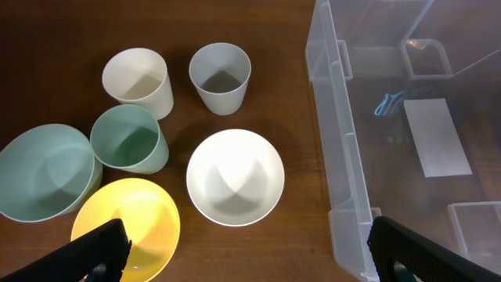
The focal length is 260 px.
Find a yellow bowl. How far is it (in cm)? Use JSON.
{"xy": [131, 200], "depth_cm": 33.4}
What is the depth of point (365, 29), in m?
0.404
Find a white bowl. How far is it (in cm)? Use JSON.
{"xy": [236, 175], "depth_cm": 35.7}
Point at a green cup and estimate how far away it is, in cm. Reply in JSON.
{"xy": [127, 139], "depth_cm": 34.7}
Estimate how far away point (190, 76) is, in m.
0.314
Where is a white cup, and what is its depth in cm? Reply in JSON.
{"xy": [136, 82], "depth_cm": 36.1}
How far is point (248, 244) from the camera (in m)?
0.328
